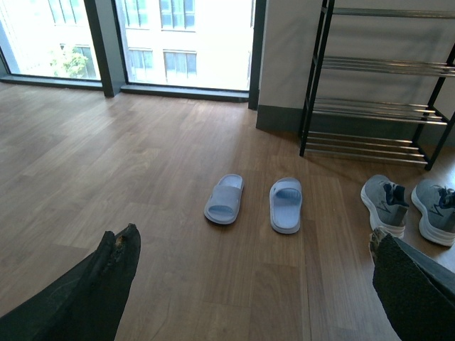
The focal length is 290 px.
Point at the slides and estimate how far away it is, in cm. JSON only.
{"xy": [225, 198], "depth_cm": 84.0}
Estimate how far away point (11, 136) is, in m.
1.27
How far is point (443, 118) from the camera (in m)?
1.11
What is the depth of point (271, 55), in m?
1.20
